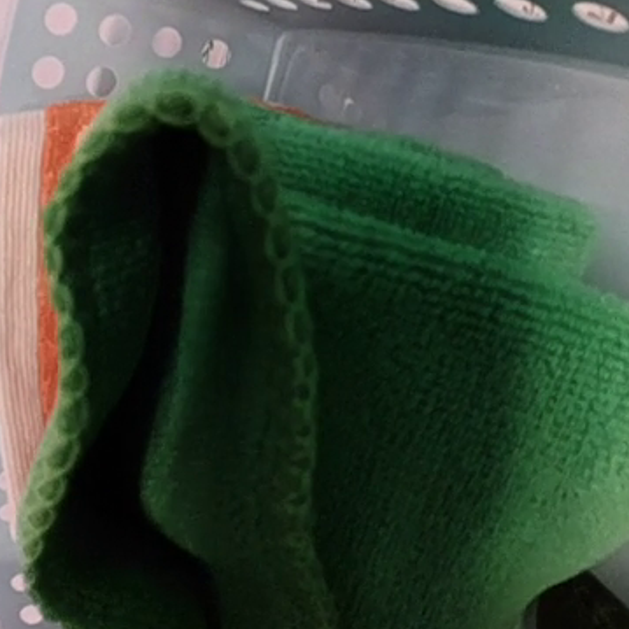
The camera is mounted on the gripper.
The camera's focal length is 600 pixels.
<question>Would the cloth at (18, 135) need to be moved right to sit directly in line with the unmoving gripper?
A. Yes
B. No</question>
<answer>A</answer>
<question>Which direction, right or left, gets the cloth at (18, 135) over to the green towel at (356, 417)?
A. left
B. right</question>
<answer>B</answer>
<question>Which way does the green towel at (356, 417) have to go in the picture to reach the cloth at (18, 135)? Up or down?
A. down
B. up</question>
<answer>B</answer>
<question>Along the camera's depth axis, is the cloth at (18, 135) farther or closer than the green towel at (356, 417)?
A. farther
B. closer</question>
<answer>A</answer>
